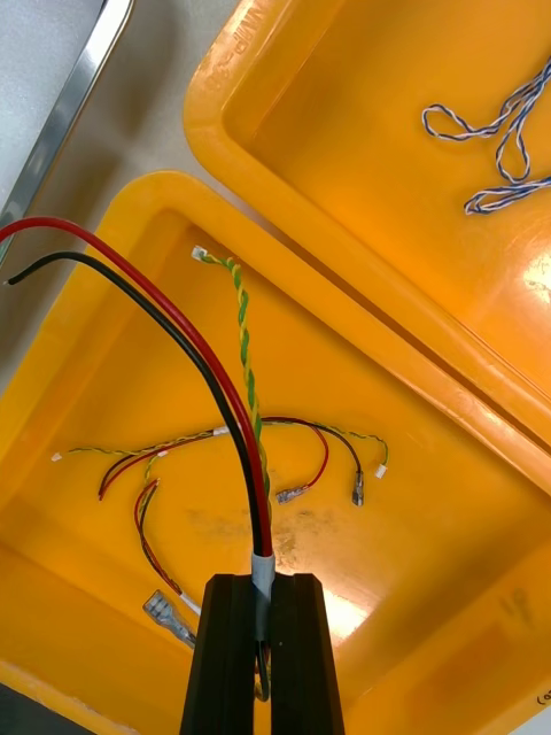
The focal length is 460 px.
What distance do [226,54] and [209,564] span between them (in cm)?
29.3

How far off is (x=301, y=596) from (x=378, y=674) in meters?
0.316

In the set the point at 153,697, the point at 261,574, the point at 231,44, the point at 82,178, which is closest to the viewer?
the point at 261,574

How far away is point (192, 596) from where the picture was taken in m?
0.323

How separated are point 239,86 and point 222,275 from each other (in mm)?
103

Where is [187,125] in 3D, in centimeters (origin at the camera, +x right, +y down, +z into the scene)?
(-2.9, -9.1, 17.0)

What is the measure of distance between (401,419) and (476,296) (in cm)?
8.2

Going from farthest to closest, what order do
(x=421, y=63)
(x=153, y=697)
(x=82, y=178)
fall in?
(x=153, y=697) → (x=82, y=178) → (x=421, y=63)

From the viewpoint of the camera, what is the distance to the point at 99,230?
0.603 ft

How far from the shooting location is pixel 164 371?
10.70 inches

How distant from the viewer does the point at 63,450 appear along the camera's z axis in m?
0.291

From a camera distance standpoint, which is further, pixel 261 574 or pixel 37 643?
pixel 37 643

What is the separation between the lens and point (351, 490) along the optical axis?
0.952 ft

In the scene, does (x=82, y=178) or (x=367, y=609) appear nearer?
(x=82, y=178)

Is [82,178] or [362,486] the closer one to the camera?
[82,178]

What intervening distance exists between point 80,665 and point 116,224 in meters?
0.280

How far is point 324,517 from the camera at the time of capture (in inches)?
11.70

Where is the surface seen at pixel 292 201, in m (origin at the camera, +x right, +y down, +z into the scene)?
(0.010, -0.065, 0.178)

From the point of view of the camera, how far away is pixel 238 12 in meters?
0.158

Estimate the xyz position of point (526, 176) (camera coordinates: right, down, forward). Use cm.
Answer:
(13.1, -9.6, 22.5)

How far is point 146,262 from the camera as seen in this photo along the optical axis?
0.222 metres

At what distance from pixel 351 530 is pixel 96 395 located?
0.186m

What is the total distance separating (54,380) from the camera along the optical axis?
0.687 ft
